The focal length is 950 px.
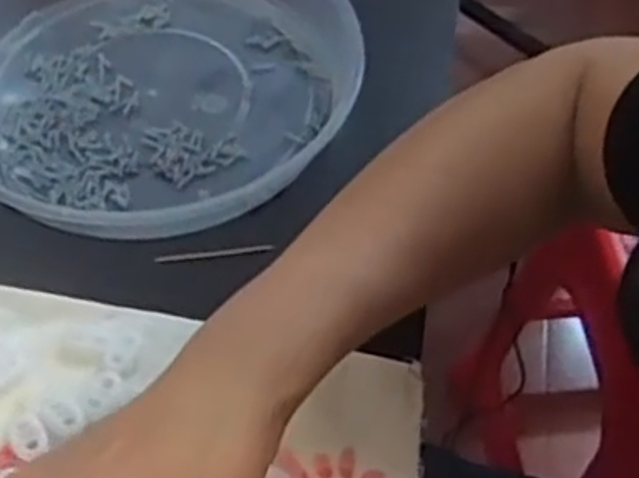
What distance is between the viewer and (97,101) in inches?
21.19

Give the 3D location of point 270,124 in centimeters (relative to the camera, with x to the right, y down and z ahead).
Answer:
(-2.8, -6.5, 53.6)

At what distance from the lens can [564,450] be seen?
124.9cm

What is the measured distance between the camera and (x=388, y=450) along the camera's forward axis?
416mm

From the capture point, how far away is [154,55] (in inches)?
22.14

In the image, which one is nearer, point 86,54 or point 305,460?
point 305,460

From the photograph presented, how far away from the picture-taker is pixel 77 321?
44.8cm

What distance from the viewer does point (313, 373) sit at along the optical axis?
1.080ft

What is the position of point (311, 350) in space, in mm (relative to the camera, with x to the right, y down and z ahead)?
(-3, 38, 329)

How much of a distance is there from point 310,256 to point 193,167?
17.1 centimetres

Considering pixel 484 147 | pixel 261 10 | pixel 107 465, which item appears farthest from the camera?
pixel 261 10

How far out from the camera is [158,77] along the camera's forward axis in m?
0.55

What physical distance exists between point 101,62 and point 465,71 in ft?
3.84

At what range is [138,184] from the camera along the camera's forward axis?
507mm

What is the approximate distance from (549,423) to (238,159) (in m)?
0.88

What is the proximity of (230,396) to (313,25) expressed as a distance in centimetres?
30.4

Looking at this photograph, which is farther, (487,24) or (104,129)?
(487,24)

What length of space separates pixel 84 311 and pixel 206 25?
0.706ft

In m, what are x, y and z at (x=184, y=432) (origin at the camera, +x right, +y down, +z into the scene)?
(-0.043, 0.062, 0.308)

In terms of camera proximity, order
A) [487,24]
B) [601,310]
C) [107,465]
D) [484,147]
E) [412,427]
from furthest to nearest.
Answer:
1. [487,24]
2. [601,310]
3. [412,427]
4. [484,147]
5. [107,465]

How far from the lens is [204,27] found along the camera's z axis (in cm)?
58.2

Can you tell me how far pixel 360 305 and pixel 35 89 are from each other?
0.938ft

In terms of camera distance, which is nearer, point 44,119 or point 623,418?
point 44,119
